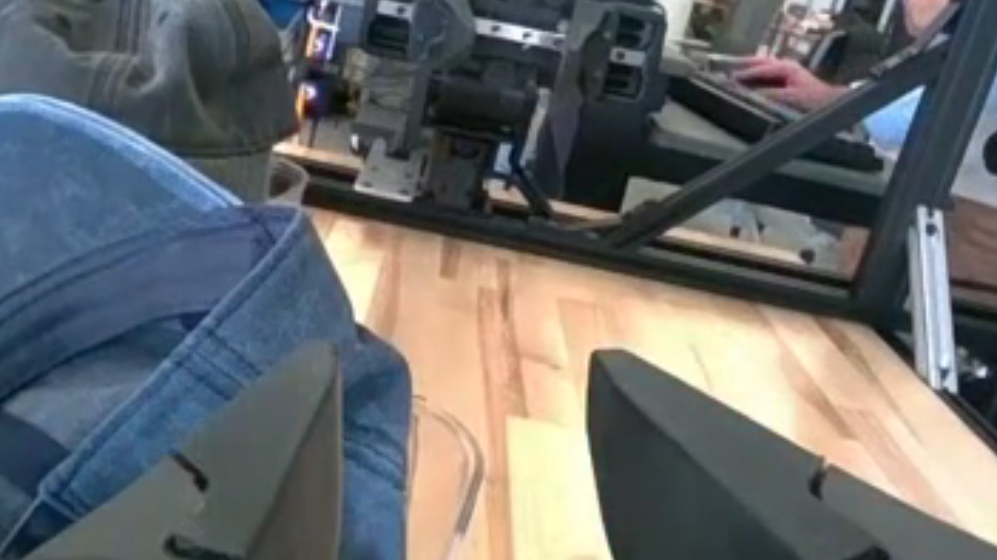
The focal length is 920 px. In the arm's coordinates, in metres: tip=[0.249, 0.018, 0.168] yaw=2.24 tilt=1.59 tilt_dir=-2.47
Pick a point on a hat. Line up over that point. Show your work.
Hat: pixel (137, 41)
Where the gripper would land: below the picture
Gap right in the picture ~ -0.140 m
Gap up in the picture ~ 0.389 m
Picture right, in the arm's axes = (cos(yaw), sin(yaw)) = (cos(2.24), sin(2.24)) = (-0.620, 0.784)
Picture up, in the arm's axes = (-sin(yaw), cos(yaw)) = (-0.784, -0.620)
Move = gap right * picture right + gap up * picture up = -0.140 * (-0.620, 0.784) + 0.389 * (-0.784, -0.620) = (-0.218, -0.351) m
Goal = tip + move = (0.249, 0.018) + (-0.218, -0.351) = (0.031, -0.333) m
Length of the move = sqrt((-0.218)**2 + (-0.351)**2) = 0.413 m
Lined up to begin with (within 0.02 m)? 0.413 >= 0.02, so no
